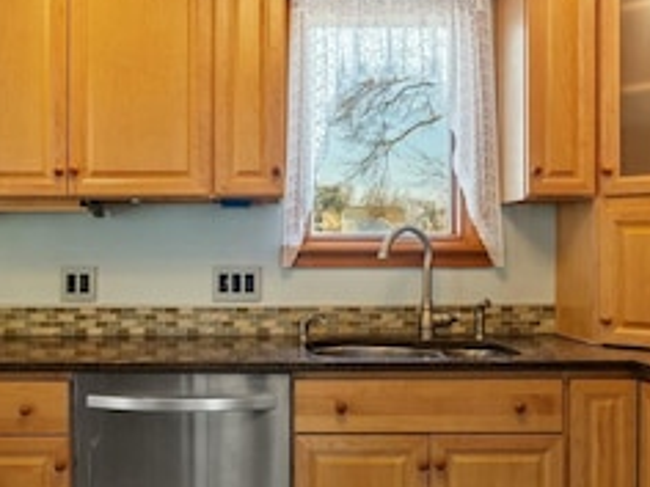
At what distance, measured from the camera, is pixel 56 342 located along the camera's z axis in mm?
2803

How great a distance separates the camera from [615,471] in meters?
2.45

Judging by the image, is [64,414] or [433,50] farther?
[433,50]

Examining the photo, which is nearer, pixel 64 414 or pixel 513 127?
pixel 64 414

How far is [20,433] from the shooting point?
2289mm

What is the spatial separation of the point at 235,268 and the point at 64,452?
0.92 metres

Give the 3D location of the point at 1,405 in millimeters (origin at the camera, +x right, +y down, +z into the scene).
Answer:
(-925, 463, 2289)

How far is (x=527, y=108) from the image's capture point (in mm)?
2741

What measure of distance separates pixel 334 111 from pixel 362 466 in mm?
1317

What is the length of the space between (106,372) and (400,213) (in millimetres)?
1284

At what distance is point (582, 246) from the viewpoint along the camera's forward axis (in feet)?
9.27

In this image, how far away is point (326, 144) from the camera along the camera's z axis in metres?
3.08

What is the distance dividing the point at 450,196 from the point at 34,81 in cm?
151

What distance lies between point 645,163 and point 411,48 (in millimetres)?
915

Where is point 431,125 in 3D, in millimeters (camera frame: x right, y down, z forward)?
(378, -433, 3114)

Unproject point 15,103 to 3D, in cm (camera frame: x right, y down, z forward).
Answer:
(-98, -44, 255)

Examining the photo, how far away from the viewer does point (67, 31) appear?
8.42ft

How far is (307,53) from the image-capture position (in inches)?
119

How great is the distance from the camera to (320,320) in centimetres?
296

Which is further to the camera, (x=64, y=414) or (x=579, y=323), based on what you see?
(x=579, y=323)

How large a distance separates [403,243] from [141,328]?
99 centimetres
